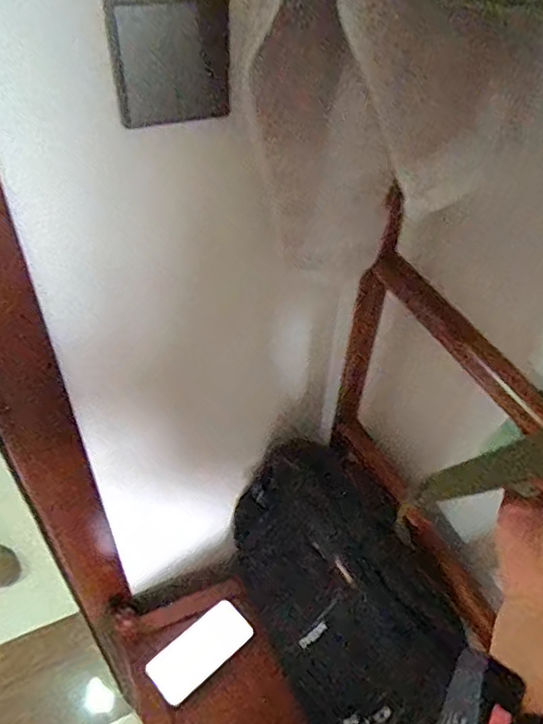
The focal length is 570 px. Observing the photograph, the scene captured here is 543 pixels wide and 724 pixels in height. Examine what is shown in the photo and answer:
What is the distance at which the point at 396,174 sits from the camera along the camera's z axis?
0.350 metres

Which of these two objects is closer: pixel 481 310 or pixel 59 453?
pixel 481 310

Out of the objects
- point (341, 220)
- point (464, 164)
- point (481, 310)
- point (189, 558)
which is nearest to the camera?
point (464, 164)

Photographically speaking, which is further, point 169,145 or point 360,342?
point 360,342

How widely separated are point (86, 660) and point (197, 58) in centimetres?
124.5

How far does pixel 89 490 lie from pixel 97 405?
0.159 meters

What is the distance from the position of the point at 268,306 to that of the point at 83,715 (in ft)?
3.340

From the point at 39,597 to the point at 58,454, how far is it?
77.3 centimetres

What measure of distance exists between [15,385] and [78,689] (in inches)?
35.87

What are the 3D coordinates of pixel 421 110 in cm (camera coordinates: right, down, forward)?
(8.4, -14.1, 31.9)

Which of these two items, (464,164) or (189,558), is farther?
(189,558)

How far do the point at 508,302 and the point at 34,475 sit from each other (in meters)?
0.581

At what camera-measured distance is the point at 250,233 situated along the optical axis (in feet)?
1.845

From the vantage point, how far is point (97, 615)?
81.7cm

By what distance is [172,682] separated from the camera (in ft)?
2.583

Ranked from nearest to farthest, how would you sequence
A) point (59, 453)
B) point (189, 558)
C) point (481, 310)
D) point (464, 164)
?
point (464, 164) < point (481, 310) < point (59, 453) < point (189, 558)

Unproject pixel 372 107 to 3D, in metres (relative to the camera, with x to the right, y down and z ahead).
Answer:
(0.057, -0.144, 0.322)

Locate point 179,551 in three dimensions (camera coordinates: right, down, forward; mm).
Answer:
(-138, 286, 851)

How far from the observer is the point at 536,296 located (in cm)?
40.9

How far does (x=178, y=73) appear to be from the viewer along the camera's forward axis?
0.423 m

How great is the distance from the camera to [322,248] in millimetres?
401

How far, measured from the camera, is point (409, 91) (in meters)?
0.313

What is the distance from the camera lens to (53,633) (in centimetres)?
126.0
